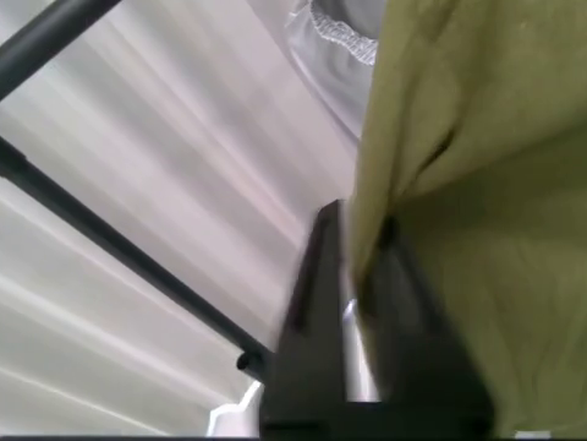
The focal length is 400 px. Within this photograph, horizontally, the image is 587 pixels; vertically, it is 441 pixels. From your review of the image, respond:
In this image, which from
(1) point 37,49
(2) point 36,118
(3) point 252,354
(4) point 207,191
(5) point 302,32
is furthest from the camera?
(4) point 207,191

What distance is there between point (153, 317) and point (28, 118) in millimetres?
589

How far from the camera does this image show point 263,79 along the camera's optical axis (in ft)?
3.194

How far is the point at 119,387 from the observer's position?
1198 mm

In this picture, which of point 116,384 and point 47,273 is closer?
point 47,273

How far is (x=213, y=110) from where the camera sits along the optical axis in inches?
38.00

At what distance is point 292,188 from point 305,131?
0.528 ft

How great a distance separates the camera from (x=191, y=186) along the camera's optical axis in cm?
102.7

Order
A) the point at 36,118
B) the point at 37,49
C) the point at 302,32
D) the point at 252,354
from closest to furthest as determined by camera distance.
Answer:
the point at 37,49 < the point at 302,32 < the point at 252,354 < the point at 36,118

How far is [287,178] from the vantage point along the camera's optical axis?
43.60 inches

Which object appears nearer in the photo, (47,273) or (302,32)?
(302,32)

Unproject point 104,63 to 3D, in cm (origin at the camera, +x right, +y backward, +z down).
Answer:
(-39.4, -84.9, -32.9)

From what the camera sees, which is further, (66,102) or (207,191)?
(207,191)

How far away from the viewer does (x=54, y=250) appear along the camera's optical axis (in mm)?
978

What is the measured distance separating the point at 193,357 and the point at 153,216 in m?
0.496

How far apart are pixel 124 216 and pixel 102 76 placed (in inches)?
12.86

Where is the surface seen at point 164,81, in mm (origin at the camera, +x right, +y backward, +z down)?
(-287, -904, -311)

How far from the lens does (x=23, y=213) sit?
923 millimetres

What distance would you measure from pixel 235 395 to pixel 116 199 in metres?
0.817

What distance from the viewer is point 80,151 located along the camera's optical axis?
90.9cm

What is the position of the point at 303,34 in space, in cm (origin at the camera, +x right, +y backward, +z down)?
(1.2, -43.0, -20.1)

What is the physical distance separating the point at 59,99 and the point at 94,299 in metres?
0.506

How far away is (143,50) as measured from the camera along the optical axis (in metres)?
0.862
